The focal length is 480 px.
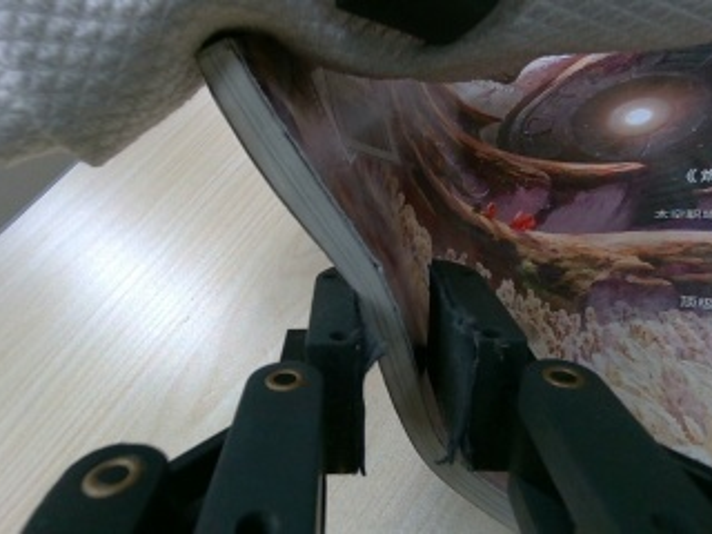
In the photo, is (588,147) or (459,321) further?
(588,147)

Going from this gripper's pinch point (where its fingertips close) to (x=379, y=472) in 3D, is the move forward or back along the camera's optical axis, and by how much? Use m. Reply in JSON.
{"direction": "forward", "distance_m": 0.040}

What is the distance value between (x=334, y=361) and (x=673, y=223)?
0.129 metres

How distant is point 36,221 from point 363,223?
431 millimetres

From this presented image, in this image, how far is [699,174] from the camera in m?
0.155

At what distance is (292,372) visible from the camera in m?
0.070

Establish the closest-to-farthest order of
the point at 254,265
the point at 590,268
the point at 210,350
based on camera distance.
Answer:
the point at 590,268 → the point at 210,350 → the point at 254,265

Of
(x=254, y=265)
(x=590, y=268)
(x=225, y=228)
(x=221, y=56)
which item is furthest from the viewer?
(x=225, y=228)

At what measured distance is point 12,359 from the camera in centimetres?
29.5

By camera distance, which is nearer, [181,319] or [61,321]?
[181,319]

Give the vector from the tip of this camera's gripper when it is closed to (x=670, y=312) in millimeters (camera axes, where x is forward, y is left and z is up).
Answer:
(13, -74, -5)

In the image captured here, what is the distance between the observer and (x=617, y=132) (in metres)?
0.177

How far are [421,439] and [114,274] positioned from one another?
269 mm

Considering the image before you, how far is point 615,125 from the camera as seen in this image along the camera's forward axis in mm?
179

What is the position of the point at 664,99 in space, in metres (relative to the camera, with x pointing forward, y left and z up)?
(0.172, -0.111, 0.060)

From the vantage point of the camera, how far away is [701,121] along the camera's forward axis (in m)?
0.165

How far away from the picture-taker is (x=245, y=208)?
287mm

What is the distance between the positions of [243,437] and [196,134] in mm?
367

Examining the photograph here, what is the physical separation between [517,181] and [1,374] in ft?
1.019

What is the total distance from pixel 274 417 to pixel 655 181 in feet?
0.520

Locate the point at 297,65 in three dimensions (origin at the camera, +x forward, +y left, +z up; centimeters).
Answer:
(8.3, 1.0, 3.5)

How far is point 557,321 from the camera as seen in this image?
14.7 centimetres

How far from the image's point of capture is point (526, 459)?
2.70 inches

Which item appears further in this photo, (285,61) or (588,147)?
(588,147)

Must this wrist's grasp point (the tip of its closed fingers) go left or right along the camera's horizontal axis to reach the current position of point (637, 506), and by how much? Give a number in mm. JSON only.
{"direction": "right", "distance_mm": 19}

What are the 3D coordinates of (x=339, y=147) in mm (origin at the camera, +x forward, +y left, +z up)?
(92, 3, 23)

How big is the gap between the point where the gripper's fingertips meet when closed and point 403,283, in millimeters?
18
